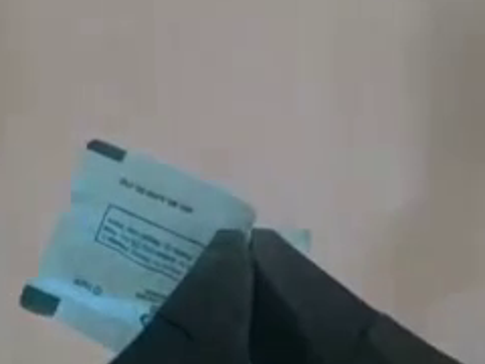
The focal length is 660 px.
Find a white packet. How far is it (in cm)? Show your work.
Location: (126, 261)
Opposite edges: (93, 338), (177, 169)
Apparent size = √((177 - 93)² + (338 - 169)²) = 189 px
Real size ≈ 3.3 cm
Distance = focal length · real size / apparent size = 660 · 3.3 / 189 = 11.5 cm
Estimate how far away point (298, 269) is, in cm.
8.4
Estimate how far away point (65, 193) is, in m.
0.237
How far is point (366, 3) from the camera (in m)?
0.258
